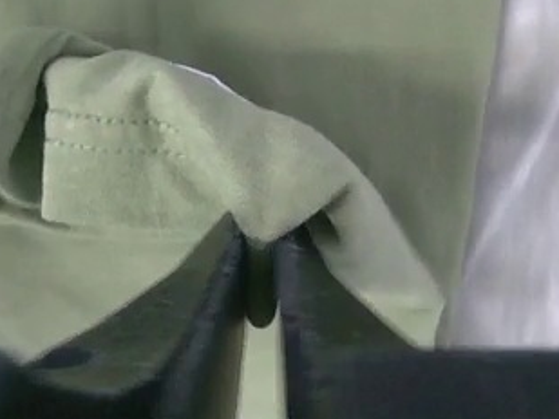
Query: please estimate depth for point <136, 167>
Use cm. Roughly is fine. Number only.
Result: 16
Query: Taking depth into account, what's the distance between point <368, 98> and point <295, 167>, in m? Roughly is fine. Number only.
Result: 0.11
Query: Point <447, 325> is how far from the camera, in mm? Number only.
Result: 256
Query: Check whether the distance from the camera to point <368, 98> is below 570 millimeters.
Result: Yes
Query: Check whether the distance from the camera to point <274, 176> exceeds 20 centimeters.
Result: No
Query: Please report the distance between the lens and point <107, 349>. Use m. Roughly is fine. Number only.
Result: 0.08
